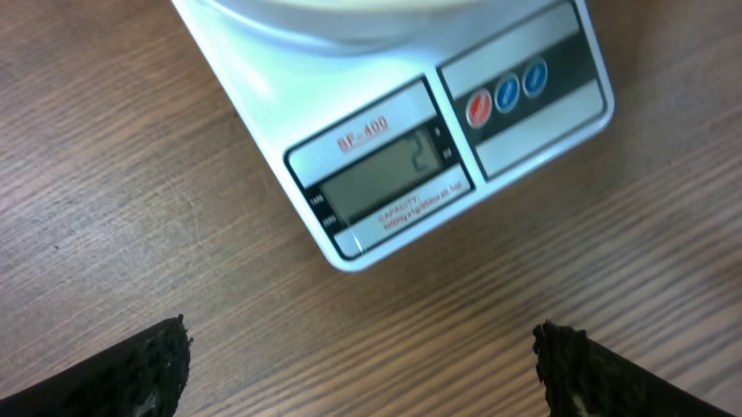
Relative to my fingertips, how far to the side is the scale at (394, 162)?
1.0 cm right
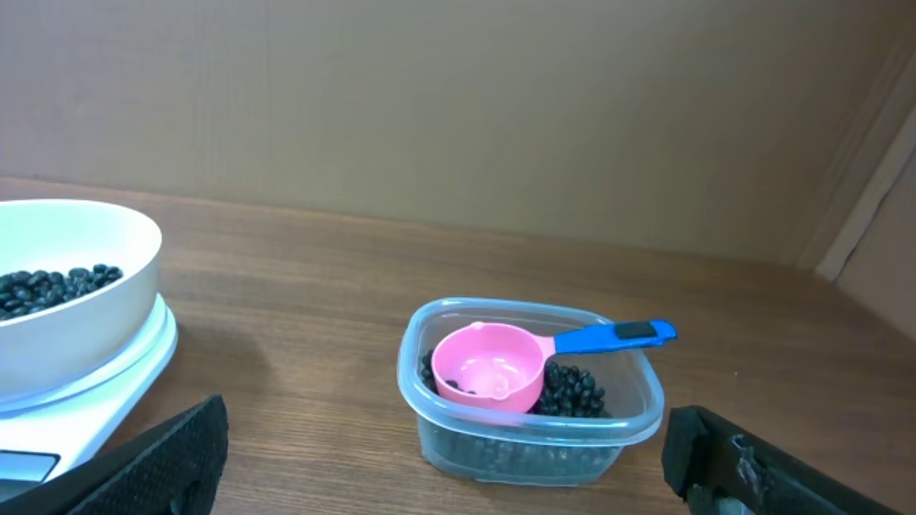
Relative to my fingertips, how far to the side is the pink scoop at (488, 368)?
2.3 cm right
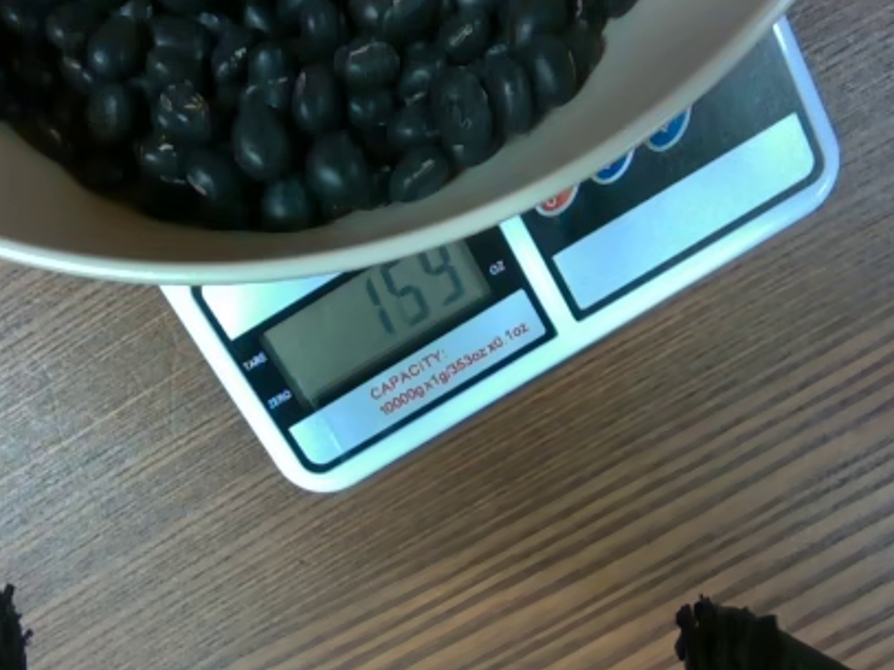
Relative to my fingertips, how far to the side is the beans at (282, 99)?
1.7 cm left
